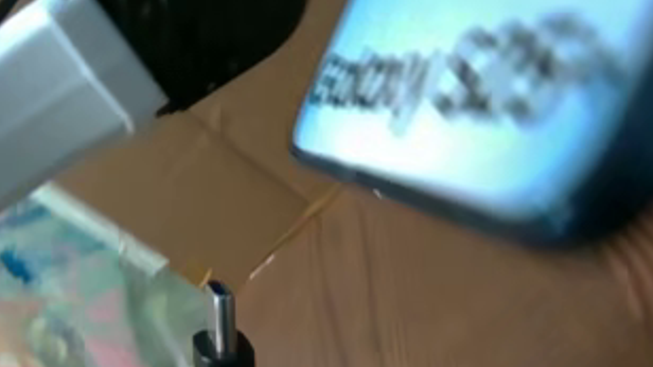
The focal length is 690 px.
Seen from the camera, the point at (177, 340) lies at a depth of 1071 mm.
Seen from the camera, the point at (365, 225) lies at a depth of 790 mm.
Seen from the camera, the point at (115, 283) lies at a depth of 1015 mm.
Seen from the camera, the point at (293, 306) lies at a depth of 802 mm.
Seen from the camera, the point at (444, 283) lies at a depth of 609 mm.
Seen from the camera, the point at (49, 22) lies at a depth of 209 mm.
